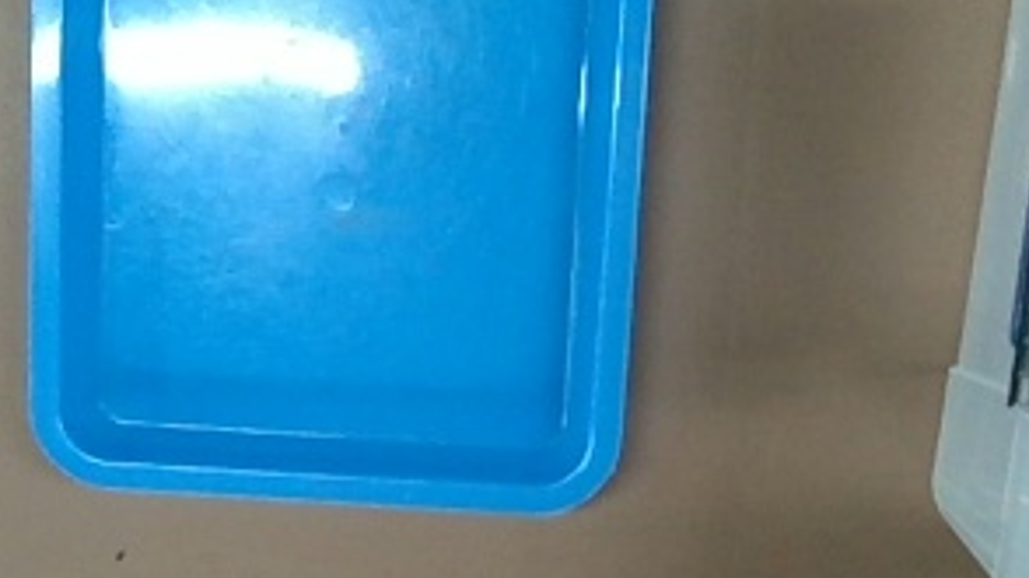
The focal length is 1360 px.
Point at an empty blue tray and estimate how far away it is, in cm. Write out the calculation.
Pixel: (85, 120)
Opposite edges: (32, 97), (647, 127)
Apparent size = √((647 − 32)² + (127 − 97)²) = 616 px
Actual size ≈ 26.7 cm
Distance = focal length × actual size ÷ apparent size = 1360 × 26.7 ÷ 616 = 58.9 cm
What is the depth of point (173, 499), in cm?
64.0
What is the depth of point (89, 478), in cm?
61.9
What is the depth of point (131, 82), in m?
0.61
